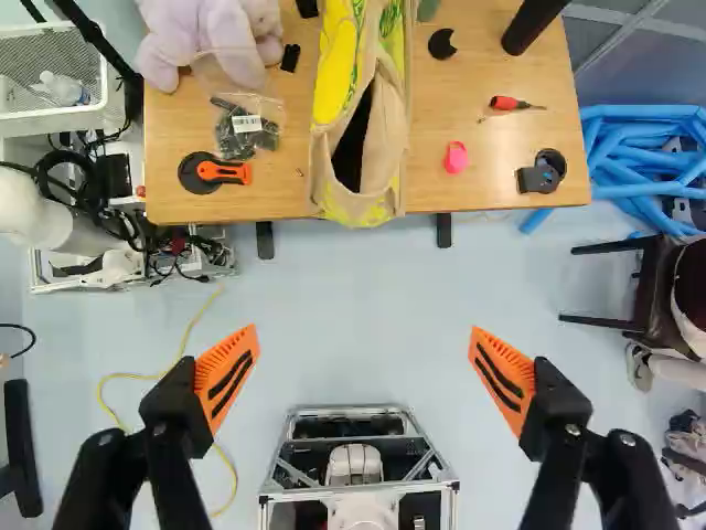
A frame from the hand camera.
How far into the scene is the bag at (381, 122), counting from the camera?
13.0 inches

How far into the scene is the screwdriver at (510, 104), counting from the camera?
24.9 inches

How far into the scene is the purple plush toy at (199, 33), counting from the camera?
19.1 inches

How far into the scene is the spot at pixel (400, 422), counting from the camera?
44.4 inches

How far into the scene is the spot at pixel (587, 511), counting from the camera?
53.1 inches

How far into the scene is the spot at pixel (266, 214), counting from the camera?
22.1 inches

